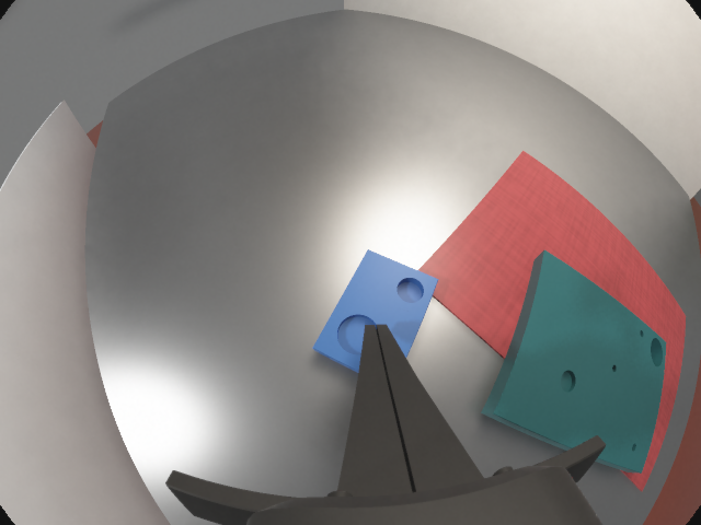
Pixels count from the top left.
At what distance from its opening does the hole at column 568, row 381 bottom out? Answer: About 0.005 metres
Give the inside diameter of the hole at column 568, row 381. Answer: About 0.017 metres
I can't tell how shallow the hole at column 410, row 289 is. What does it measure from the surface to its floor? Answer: About 0.008 metres
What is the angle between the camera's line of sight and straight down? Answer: About 28°
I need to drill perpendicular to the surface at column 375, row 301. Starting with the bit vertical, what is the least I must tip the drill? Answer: About 0°
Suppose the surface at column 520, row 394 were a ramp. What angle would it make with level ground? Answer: About 0°
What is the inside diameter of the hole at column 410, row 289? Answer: About 0.019 metres
